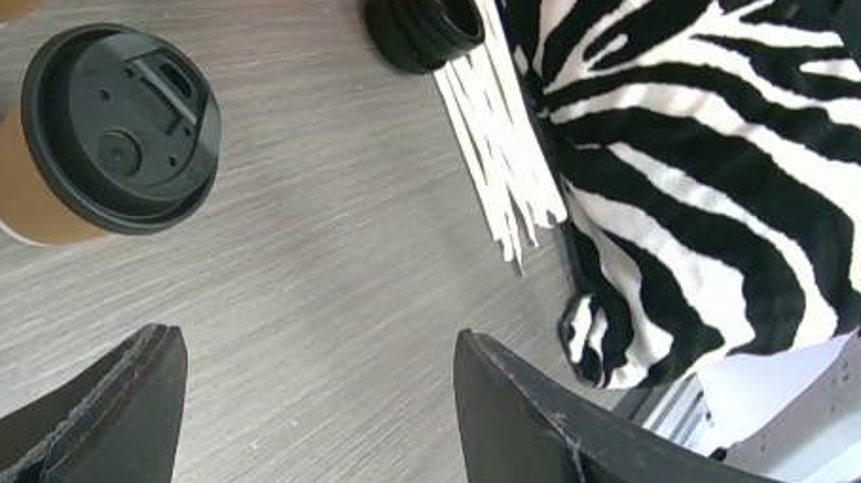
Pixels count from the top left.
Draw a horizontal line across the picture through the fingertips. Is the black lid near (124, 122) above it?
yes
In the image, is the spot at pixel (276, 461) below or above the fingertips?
below
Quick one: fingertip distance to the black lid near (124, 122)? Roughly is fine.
18 centimetres
